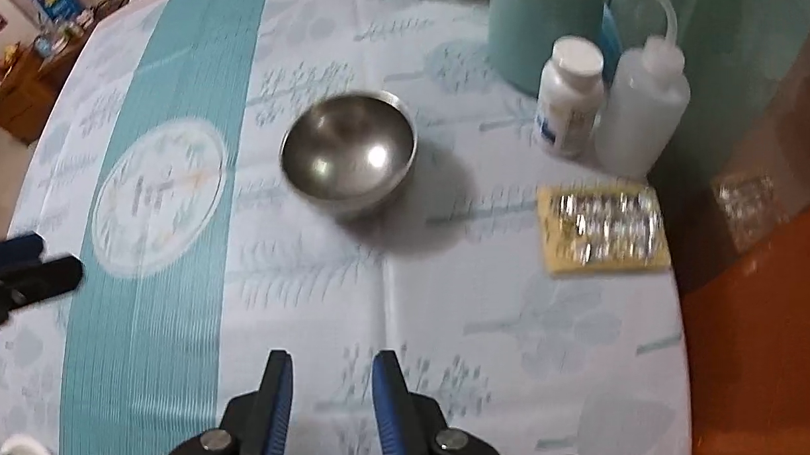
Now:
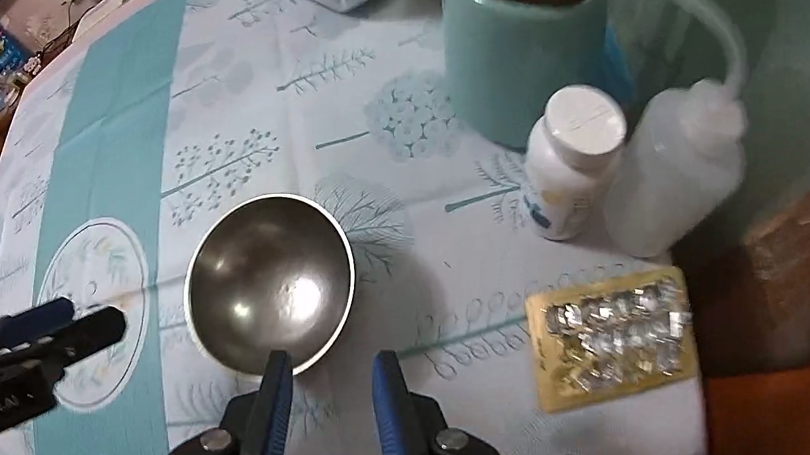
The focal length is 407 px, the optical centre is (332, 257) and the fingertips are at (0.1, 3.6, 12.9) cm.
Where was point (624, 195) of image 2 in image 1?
[609, 124]
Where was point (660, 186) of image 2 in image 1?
[633, 112]
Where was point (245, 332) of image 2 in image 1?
[324, 185]
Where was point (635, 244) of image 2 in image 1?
[619, 165]
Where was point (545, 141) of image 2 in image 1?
[553, 70]
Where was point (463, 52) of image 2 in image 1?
[501, 20]
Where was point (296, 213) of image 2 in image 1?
[374, 107]
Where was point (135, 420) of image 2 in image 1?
[194, 276]
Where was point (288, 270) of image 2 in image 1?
[364, 144]
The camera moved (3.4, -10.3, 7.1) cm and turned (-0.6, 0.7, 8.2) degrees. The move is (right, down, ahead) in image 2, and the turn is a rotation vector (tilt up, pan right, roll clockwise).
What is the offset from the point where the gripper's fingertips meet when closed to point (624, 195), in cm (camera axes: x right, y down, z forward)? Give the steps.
Same point in image 1: (609, 124)
Lens distortion: too large to triangulate
Depth by eye ~ 17.4 cm
Right of the camera ~ 15.6 cm
Down from the camera ~ -3.3 cm
Offset = (right, down, depth) - fingertips = (15.6, -3.3, 17.4) - (0.1, 3.6, 12.9) = (15.5, -6.9, 4.5) cm
Between the fingers? no
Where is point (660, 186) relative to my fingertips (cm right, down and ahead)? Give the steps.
Same point in image 1: (633, 112)
Lens distortion: too large to triangulate
Depth by eye ~ 14.7 cm
Right of the camera ~ 15.9 cm
Down from the camera ~ -3.4 cm
Offset = (right, down, depth) - fingertips = (15.9, -3.4, 14.7) - (0.1, 3.6, 12.9) = (15.8, -7.0, 1.8) cm
Between the fingers? no
